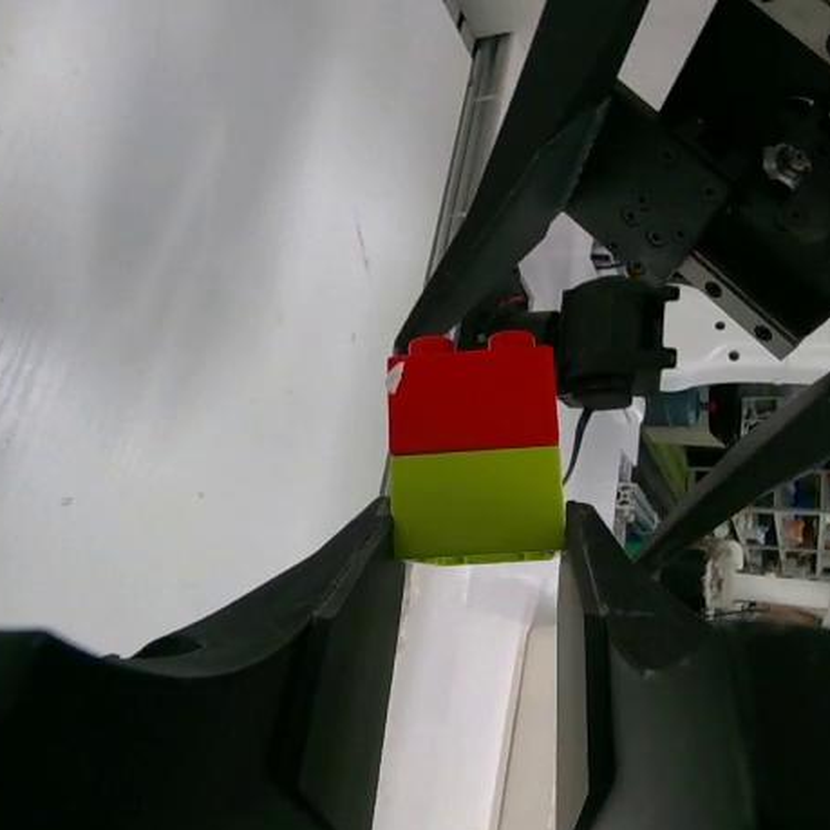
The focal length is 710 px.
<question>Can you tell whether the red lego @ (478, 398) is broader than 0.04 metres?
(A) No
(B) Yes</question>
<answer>A</answer>
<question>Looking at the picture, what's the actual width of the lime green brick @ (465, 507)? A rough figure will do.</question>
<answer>0.02 metres.</answer>
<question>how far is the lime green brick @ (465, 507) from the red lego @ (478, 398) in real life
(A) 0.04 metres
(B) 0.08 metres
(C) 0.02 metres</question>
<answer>C</answer>
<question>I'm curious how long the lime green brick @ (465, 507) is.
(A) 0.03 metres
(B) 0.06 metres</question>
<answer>A</answer>
